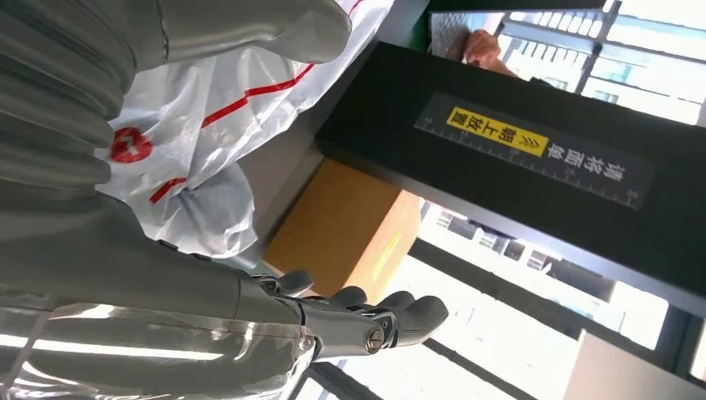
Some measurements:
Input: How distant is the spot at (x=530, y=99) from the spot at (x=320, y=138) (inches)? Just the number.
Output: 7.8
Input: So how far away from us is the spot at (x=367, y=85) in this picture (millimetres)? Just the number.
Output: 365
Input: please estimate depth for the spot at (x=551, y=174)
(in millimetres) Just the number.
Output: 291
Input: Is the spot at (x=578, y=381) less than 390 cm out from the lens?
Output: Yes.
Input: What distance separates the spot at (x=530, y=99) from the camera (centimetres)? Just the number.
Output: 31.9
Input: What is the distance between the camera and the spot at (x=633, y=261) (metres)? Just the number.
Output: 0.256
